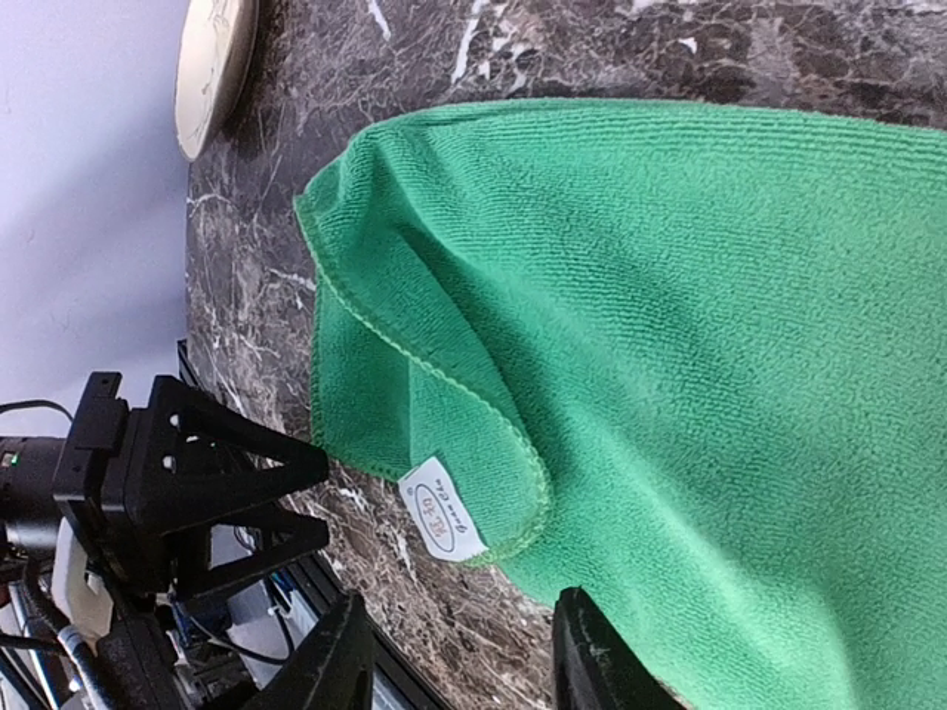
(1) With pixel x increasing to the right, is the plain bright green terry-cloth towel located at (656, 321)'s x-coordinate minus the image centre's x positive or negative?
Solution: Positive.
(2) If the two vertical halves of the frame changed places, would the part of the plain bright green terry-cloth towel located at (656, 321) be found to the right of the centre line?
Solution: No.
